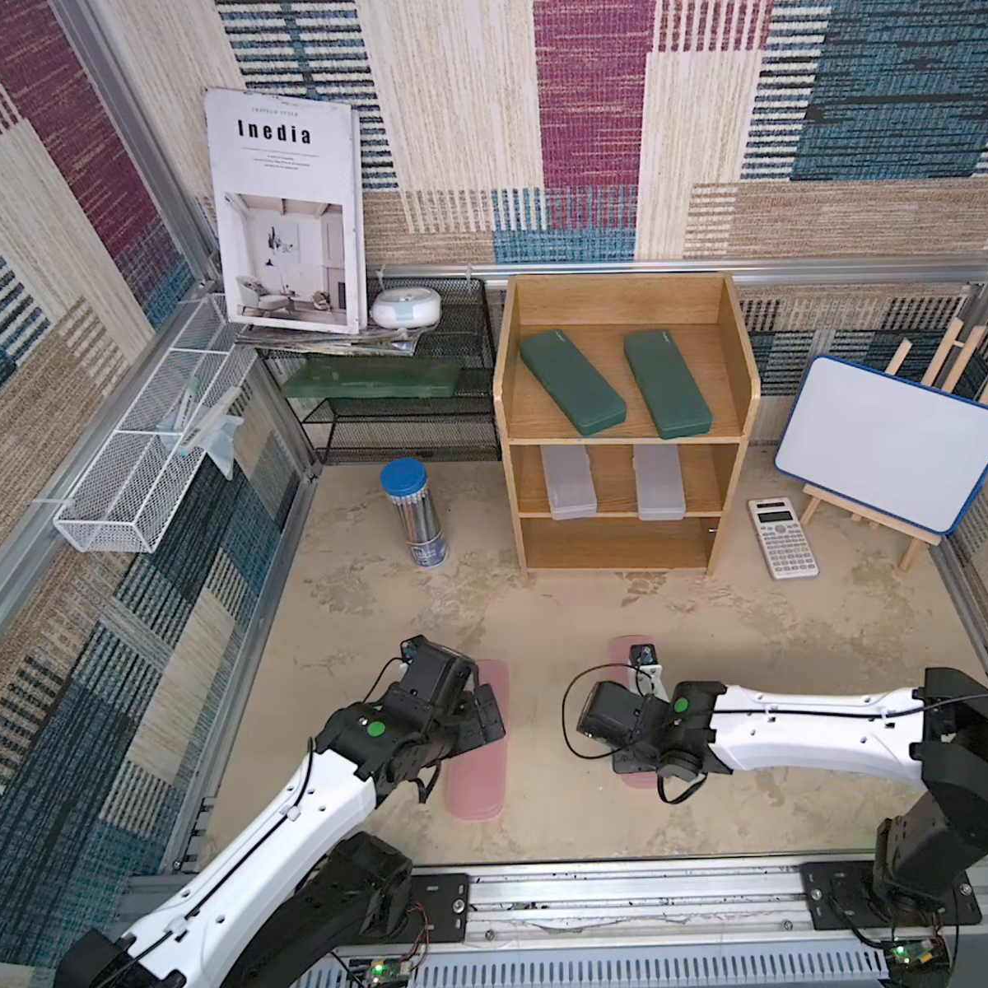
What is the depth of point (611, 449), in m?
0.984
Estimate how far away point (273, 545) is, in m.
1.154
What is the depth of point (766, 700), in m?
0.560
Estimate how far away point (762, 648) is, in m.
0.969
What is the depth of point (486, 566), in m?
1.072
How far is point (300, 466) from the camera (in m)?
1.241
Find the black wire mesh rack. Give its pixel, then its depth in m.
(343, 431), 1.208 m
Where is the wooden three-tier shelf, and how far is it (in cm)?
(634, 398), 85.8 cm
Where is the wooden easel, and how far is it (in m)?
(816, 496), 1.065 m
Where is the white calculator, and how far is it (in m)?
(783, 541), 1.076 m
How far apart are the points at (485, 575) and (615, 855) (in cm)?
47.2
